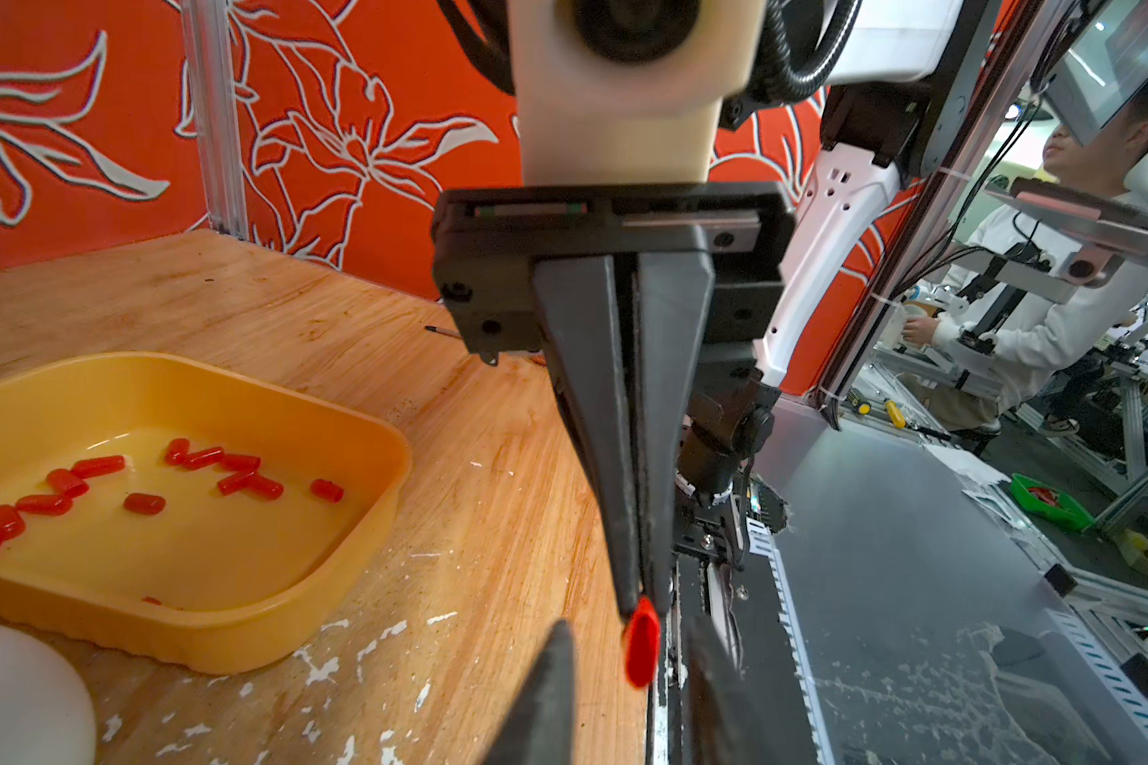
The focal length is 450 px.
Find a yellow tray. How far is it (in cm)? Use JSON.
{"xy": [366, 441], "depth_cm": 34.7}
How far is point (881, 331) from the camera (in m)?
0.72
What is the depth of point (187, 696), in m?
0.23
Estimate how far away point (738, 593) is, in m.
0.39
